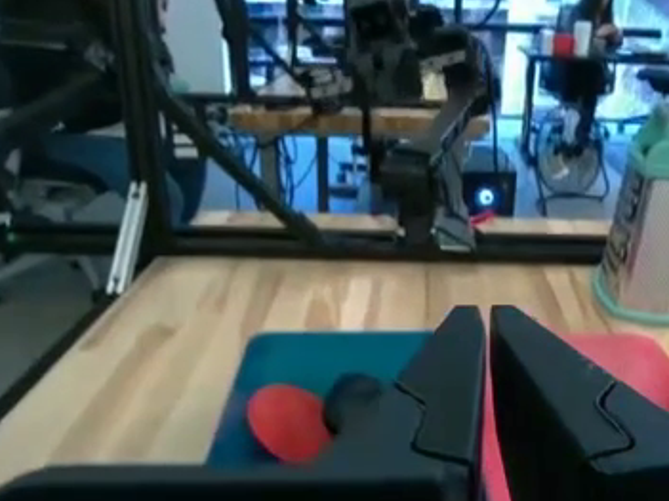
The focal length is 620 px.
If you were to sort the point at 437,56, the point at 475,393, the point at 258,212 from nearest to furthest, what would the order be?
the point at 475,393 < the point at 437,56 < the point at 258,212

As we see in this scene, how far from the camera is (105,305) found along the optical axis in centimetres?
77.8

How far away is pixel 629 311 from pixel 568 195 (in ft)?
9.559

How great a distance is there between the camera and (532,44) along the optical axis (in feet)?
12.426

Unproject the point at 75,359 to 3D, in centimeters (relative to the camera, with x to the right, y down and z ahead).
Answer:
(-25.4, 10.8, 67.1)

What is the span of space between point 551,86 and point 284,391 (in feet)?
11.872

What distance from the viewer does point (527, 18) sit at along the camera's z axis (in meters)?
3.999

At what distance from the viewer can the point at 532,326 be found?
0.091 metres

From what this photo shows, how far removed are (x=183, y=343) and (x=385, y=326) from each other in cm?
21.6

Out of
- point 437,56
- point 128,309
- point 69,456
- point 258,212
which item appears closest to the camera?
point 69,456

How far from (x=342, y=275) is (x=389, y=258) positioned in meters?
0.076

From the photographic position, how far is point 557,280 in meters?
0.789

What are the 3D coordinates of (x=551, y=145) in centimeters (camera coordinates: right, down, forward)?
(125.9, -61.0, 344.3)

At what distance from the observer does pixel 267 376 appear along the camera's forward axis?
57.3cm

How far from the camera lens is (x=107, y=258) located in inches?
35.25

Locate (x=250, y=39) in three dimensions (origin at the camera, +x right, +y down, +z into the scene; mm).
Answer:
(-287, -746, 2235)

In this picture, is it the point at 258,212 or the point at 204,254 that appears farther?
the point at 258,212

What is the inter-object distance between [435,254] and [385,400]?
31.45 inches

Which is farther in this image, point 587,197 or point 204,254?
point 587,197

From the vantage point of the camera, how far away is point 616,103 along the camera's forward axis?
3888mm

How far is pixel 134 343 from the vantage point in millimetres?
693

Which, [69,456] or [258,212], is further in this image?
[258,212]

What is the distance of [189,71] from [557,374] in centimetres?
254.4
